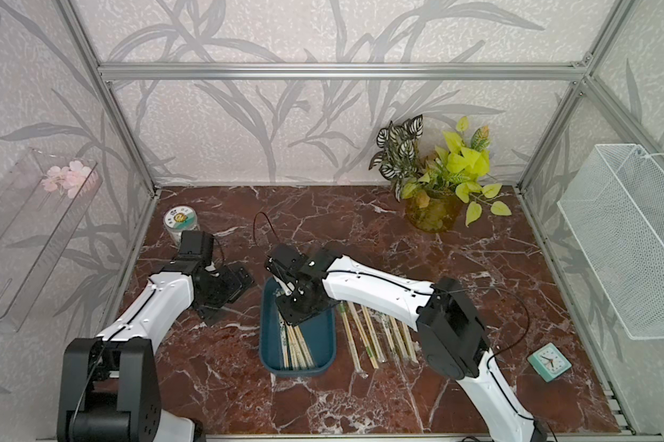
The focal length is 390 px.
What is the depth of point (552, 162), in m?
1.144
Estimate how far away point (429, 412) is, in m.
0.814
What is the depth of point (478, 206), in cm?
92.5
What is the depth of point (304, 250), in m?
1.074
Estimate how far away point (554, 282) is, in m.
1.022
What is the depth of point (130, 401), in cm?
43.5
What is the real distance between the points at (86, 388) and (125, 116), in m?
0.817
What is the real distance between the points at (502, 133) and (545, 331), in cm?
55.6
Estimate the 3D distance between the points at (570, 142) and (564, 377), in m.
0.606
